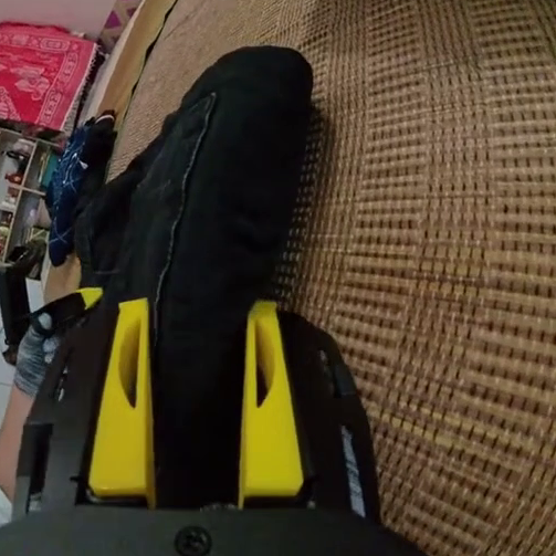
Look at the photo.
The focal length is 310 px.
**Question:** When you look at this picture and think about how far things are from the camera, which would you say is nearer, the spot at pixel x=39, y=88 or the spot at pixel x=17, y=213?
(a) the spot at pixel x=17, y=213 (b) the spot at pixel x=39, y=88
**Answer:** b

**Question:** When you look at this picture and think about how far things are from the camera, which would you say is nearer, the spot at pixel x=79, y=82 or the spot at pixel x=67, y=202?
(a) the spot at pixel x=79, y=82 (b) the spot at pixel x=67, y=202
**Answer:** b

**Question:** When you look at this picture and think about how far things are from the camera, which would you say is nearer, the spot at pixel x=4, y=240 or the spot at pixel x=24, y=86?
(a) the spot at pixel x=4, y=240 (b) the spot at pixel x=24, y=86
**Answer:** b

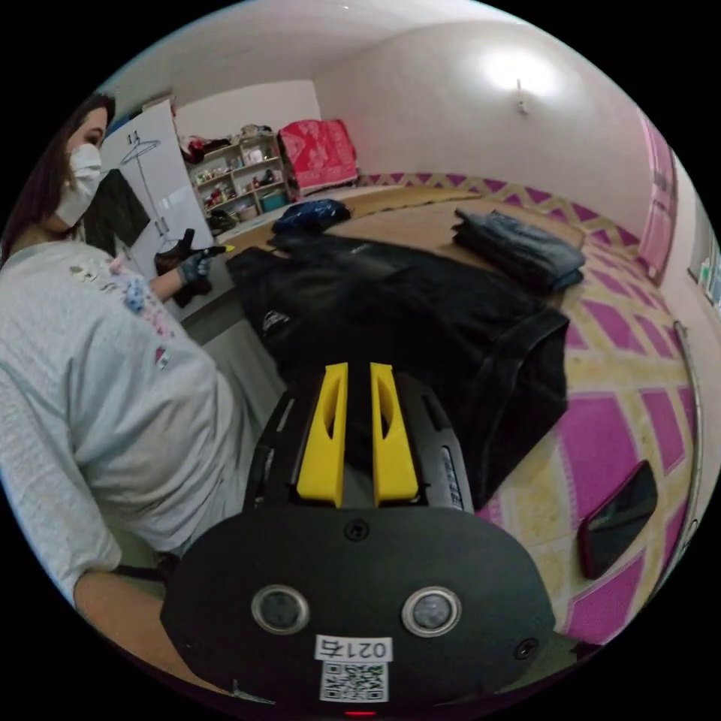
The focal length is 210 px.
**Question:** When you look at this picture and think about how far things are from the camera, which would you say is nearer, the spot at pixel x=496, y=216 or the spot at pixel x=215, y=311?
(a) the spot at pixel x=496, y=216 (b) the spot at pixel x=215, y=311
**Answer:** a

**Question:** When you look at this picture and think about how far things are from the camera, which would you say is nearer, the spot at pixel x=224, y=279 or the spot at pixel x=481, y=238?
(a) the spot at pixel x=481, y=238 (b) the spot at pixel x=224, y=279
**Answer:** a

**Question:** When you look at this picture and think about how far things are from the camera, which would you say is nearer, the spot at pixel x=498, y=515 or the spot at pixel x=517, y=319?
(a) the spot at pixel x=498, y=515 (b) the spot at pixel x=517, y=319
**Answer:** a

